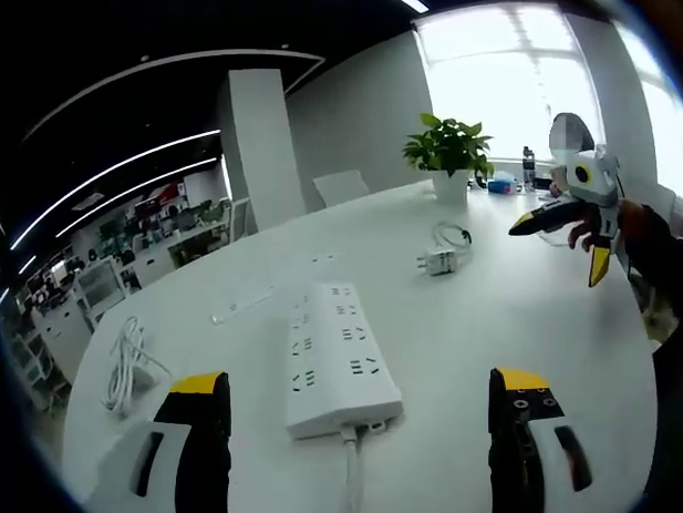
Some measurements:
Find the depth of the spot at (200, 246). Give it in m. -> 2.504 m.
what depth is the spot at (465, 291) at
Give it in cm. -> 28.4 cm.
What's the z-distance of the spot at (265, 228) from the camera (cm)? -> 258.7 cm.
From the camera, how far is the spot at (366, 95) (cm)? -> 232.6 cm.
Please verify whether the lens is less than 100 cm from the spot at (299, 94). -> No.
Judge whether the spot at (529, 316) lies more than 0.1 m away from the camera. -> Yes.
